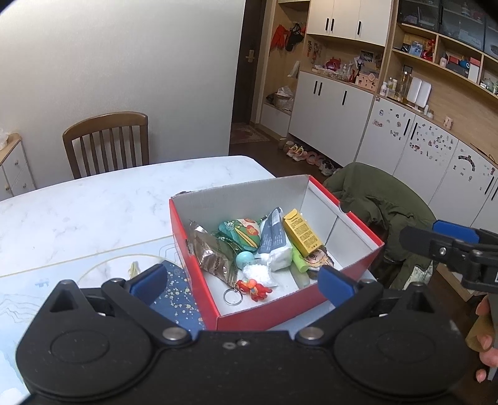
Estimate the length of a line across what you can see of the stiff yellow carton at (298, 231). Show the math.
Real span ≈ 7.6 cm
Edge pixels: (286, 215), (313, 251)
Apparent span = √((313 − 286)² + (251 − 215)²) = 45 px
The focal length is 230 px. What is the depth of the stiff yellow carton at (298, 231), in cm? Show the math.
Distance from the camera = focal length × real span ÷ apparent span = 230 × 7.6 ÷ 45 = 38.8 cm
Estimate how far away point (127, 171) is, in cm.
58.8
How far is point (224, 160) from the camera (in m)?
0.692
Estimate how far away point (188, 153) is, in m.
1.399
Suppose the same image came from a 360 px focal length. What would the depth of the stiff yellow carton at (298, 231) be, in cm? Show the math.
Distance from the camera = focal length × real span ÷ apparent span = 360 × 7.6 ÷ 45 = 60.8 cm
